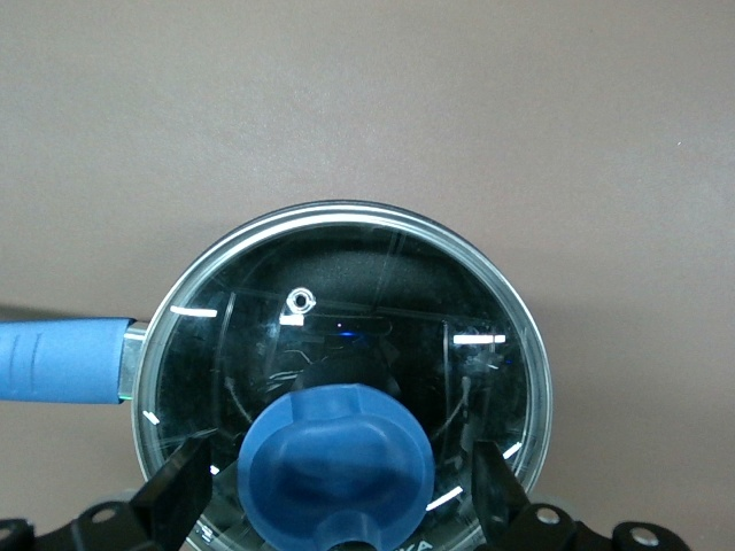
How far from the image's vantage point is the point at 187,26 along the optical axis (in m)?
0.247

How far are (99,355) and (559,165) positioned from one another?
0.261 meters

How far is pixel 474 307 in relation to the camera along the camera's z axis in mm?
181

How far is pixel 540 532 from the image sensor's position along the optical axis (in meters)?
0.098

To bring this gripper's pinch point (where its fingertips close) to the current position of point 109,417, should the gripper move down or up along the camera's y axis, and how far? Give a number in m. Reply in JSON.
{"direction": "down", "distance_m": 0.021}

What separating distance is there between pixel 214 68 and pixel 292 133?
0.056m

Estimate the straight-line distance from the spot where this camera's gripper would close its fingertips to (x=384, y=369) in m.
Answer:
0.034

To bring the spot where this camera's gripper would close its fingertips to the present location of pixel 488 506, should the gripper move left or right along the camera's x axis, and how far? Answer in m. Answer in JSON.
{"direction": "right", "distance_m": 0.044}

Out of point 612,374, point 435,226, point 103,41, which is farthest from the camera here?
point 612,374

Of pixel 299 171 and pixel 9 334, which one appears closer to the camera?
pixel 9 334

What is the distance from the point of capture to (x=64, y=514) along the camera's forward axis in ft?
0.898

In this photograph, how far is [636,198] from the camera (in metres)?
0.267

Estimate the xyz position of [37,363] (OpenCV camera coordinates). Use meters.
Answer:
(-0.142, 0.035, 0.188)

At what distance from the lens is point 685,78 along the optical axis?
260 mm

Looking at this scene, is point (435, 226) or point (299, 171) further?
point (299, 171)

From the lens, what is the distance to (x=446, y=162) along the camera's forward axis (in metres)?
0.260

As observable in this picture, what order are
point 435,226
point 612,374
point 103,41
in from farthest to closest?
1. point 612,374
2. point 103,41
3. point 435,226

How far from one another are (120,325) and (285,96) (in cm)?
15.1

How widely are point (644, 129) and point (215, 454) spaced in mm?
290

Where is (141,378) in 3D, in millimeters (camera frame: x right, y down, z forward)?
(-95, 41, 184)

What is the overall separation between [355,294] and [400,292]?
1.8 centimetres

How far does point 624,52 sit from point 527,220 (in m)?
0.111

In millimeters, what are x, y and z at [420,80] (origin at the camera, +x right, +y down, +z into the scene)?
(29, -115, 255)

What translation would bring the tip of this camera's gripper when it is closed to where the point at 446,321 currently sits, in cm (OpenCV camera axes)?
(4.1, -4.5, 1.8)

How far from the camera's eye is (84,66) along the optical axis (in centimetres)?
24.7

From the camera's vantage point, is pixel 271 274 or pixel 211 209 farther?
pixel 211 209

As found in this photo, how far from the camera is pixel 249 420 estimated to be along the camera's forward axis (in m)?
0.184
